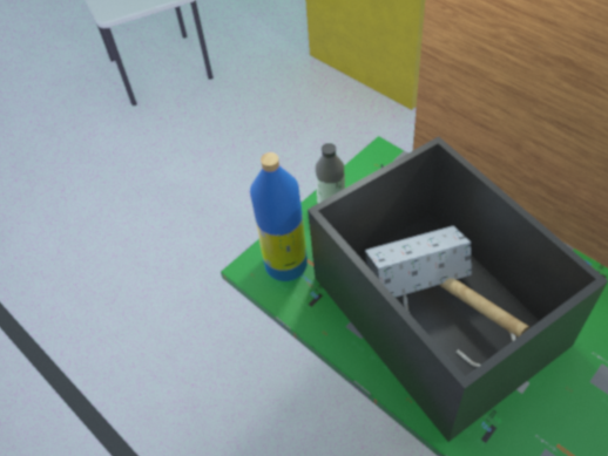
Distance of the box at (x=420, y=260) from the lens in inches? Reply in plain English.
I'd estimate 45.1 in.
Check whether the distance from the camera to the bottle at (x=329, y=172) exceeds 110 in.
no
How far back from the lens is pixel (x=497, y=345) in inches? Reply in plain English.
About 45.9 in from the camera.
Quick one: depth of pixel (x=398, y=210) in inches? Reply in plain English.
Maybe 50.0 in.
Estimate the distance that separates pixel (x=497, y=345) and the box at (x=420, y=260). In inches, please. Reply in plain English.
I get 8.3 in.
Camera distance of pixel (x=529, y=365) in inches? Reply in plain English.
It's about 41.3 in away.
